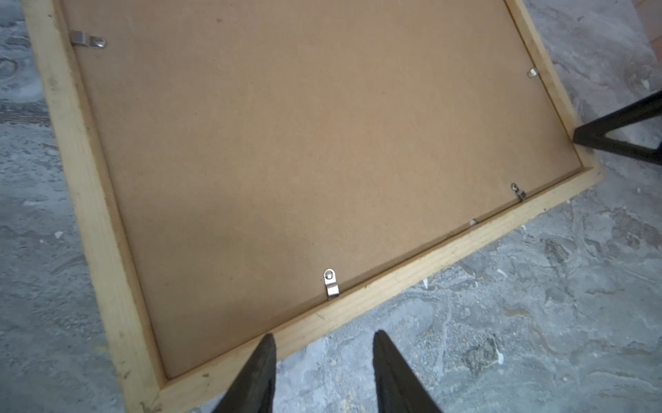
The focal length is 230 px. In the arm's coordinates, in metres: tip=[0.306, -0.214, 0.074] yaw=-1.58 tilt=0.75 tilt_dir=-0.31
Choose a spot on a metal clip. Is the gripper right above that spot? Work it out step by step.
Metal clip: pixel (79, 38)
Going straight down, the gripper lands at: (301, 323)
Error right in the image ≈ -0.141 m
Error up in the image ≈ 0.162 m
Image right, in the arm's axes = (cos(yaw), sin(yaw)) = (cos(-1.58), sin(-1.58)) = (-0.009, -1.000)
Image up, in the arm's axes = (-sin(yaw), cos(yaw)) = (1.000, -0.009)
Move = error right × image right + error up × image up = -0.141 × (-0.009, -1.000) + 0.162 × (1.000, -0.009) = (0.163, 0.140) m
Target = tip + move = (0.306, -0.214) + (0.163, 0.140) = (0.469, -0.074) m
Length of the move = √(0.163² + 0.140²) = 0.215 m
Lined up (within 0.02 m)? 0.215 ≥ 0.02, so no
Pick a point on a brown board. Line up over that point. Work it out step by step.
Brown board: pixel (313, 134)
Going straight down, the gripper lands at: (301, 323)
Error right in the image ≈ 0.008 m
Error up in the image ≈ 0.120 m
Image right, in the arm's axes = (cos(yaw), sin(yaw)) = (cos(-1.58), sin(-1.58)) = (-0.009, -1.000)
Image up, in the arm's axes = (-sin(yaw), cos(yaw)) = (1.000, -0.009)
Move = error right × image right + error up × image up = 0.008 × (-0.009, -1.000) + 0.120 × (1.000, -0.009) = (0.120, -0.009) m
Target = tip + move = (0.306, -0.214) + (0.120, -0.009) = (0.426, -0.223) m
Length of the move = √(0.120² + (-0.009)²) = 0.120 m
Lined up before moving (within 0.02 m)? 0.120 ≥ 0.02, so no
